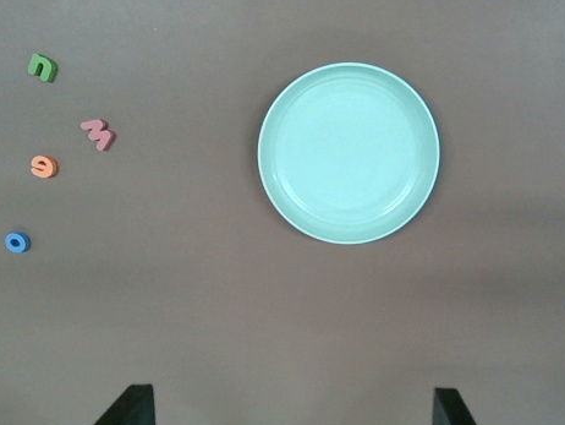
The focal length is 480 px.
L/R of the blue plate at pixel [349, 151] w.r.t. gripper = right
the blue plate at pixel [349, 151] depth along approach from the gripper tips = 385 mm
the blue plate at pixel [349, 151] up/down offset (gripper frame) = up: 100 mm
